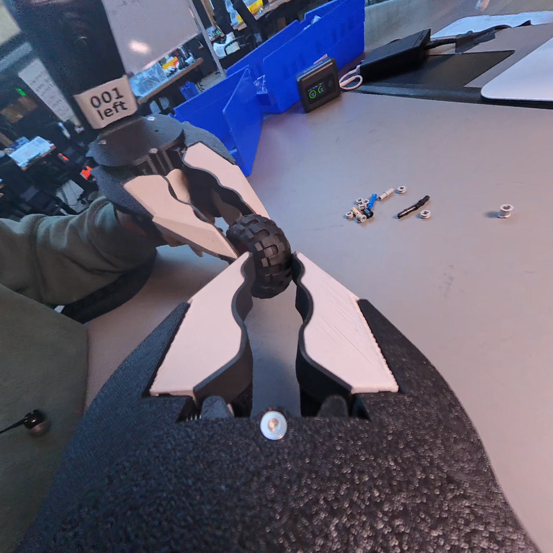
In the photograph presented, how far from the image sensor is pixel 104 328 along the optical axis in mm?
315

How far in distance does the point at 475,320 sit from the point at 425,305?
2.8cm

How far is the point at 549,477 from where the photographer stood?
0.102 metres

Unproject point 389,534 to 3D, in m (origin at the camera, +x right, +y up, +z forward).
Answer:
(0.019, -0.042, 0.038)

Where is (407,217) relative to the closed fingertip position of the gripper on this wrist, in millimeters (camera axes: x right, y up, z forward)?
(123, 41, 65)

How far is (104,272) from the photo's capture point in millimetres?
326

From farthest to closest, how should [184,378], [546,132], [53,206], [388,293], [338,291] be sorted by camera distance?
[53,206] > [546,132] > [388,293] > [338,291] > [184,378]

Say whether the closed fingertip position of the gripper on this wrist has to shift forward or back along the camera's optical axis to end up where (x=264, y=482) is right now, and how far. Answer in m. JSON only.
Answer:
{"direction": "back", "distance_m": 0.109}

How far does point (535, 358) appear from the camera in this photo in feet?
0.411

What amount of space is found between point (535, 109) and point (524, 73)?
3.03 inches

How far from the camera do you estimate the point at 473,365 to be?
135 millimetres

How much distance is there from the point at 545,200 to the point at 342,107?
36.2 cm

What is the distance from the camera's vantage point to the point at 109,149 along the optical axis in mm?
177

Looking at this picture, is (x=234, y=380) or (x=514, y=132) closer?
(x=234, y=380)

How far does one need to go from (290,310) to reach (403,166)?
209 mm

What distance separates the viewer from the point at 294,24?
0.619 meters

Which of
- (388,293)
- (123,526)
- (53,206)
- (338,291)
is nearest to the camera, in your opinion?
(123,526)

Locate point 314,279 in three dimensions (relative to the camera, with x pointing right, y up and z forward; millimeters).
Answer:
(18, -1, 107)

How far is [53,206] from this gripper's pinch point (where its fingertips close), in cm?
393.8

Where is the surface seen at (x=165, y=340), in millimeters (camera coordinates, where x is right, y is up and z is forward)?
(-37, -21, 77)

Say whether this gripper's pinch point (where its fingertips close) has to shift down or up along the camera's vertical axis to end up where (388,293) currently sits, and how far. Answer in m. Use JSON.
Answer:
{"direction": "down", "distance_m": 0.027}

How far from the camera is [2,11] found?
3786mm

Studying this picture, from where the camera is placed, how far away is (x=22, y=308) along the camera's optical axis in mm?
262

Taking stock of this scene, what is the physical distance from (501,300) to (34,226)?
19.70 inches

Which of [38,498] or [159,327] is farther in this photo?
[38,498]

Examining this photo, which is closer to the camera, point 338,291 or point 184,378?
point 184,378

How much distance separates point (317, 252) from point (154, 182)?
154 mm
